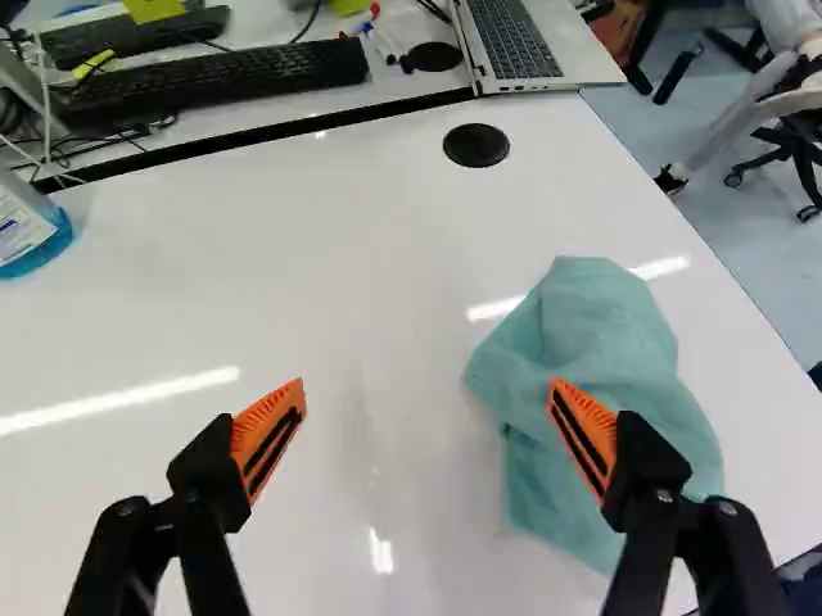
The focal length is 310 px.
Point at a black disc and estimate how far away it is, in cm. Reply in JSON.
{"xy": [477, 144], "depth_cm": 41.3}
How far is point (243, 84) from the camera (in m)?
0.436
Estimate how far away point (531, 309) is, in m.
0.287
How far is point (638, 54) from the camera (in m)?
1.629
